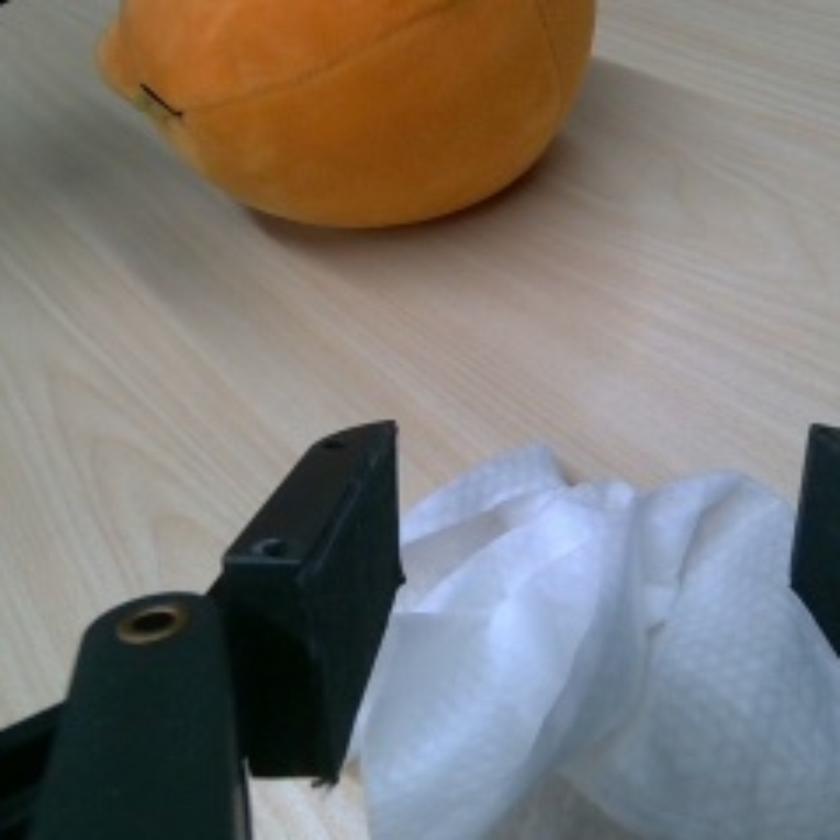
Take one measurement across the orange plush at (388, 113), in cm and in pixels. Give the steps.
Actual size ≈ 11.8 cm
Edges: (148, 113), (565, 113)
Size in the image = 565 − 148 = 417 px
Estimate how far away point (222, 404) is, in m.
0.22
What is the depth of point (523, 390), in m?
0.20
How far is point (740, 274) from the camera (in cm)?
20.7
